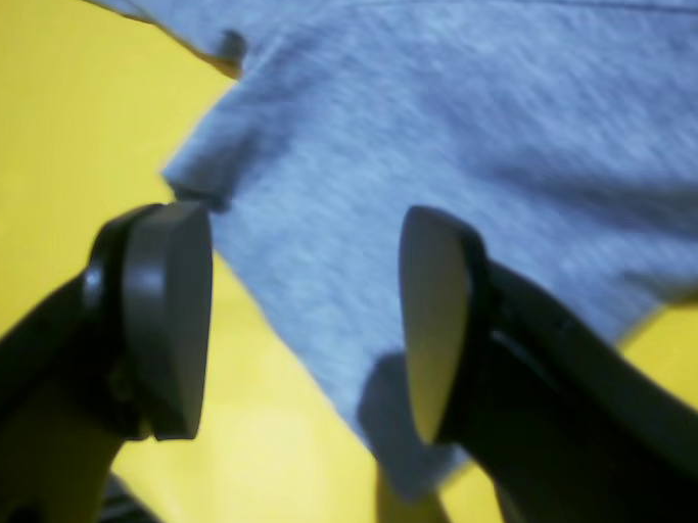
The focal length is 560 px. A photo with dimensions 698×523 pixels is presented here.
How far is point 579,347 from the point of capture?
75 millimetres

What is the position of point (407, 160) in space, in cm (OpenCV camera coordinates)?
(2.2, -3.9, 22.0)

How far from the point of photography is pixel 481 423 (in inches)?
3.46

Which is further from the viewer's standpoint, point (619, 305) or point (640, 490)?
point (619, 305)

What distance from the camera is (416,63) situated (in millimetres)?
220

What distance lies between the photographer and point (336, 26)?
0.227 metres

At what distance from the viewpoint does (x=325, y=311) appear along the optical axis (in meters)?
0.215

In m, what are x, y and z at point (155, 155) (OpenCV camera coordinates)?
(-0.092, -0.050, 0.261)

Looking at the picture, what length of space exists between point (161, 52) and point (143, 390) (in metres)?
0.232

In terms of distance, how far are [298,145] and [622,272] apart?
12.8 cm

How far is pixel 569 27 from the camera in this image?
207mm

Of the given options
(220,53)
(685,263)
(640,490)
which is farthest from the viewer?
(220,53)

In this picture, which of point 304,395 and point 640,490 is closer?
point 640,490

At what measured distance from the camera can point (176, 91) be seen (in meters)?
0.266

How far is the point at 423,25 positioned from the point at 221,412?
0.173m

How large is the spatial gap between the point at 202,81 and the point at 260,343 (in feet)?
0.424

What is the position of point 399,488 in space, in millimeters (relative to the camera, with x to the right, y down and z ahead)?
(17, 80, 197)

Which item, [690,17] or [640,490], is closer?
[640,490]

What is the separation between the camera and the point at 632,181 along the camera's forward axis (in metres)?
0.185

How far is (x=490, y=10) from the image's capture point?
21.7cm

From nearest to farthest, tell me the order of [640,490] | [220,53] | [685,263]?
[640,490], [685,263], [220,53]

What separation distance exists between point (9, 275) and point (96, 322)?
9.58 inches

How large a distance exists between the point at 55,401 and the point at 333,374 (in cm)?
14.5
